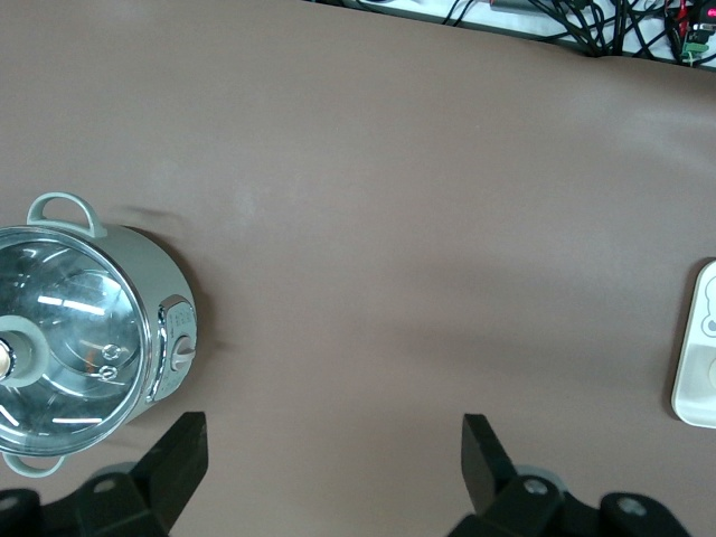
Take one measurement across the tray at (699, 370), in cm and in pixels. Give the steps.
Actual span: about 18.0 cm
Opposite edges: (693, 288), (693, 425)
Span in pixels = 425 - 288 = 137 px
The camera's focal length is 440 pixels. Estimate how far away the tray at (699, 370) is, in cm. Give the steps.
Depth = focal length * actual span / span in pixels = 440 * 18.0 / 137 = 57.8 cm
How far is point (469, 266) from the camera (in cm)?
55.9
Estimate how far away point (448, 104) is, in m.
0.54
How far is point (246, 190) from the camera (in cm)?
55.6
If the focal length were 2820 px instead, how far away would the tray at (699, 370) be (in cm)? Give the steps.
Depth = focal length * actual span / span in pixels = 2820 * 18.0 / 137 = 370.5 cm
